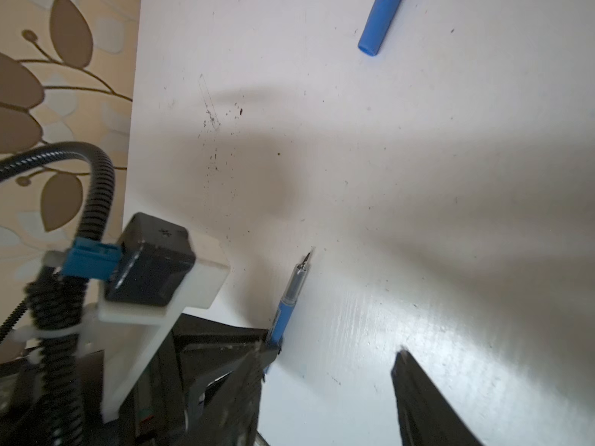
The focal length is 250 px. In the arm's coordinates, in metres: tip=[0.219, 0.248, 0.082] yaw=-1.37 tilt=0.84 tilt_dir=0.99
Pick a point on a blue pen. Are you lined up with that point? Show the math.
Blue pen: pixel (289, 298)
Spot straight below the gripper: (401, 318)
Offset right in the image ≈ -0.092 m
Offset up in the image ≈ 0.001 m
Image right, in the arm's axes = (cos(yaw), sin(yaw)) = (cos(-1.37), sin(-1.37)) = (0.199, -0.980)
Image up, in the arm's axes = (-sin(yaw), cos(yaw)) = (0.980, 0.199)
Move = offset right · image right + offset up · image up = -0.092 · (0.199, -0.980) + 0.001 · (0.980, 0.199) = (-0.017, 0.090) m
Goal = tip + move = (0.219, 0.248) + (-0.017, 0.090) = (0.202, 0.338) m
Distance to move = √((-0.017)² + 0.090²) = 0.092 m
Lined up (within 0.02 m)? 0.092 ≥ 0.02, so no
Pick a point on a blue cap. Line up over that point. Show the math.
Blue cap: pixel (378, 22)
Spot straight below the gripper: (401, 318)
Offset right in the image ≈ -0.004 m
Offset up in the image ≈ 0.170 m
Image right, in the arm's axes = (cos(yaw), sin(yaw)) = (cos(-1.37), sin(-1.37)) = (0.199, -0.980)
Image up, in the arm's axes = (-sin(yaw), cos(yaw)) = (0.980, 0.199)
Move = offset right · image right + offset up · image up = -0.004 · (0.199, -0.980) + 0.170 · (0.980, 0.199) = (0.166, 0.038) m
Goal = tip + move = (0.219, 0.248) + (0.166, 0.038) = (0.385, 0.286) m
Distance to move = √(0.166² + 0.038²) = 0.170 m
Lined up before the move (within 0.02 m)? 0.170 ≥ 0.02, so no
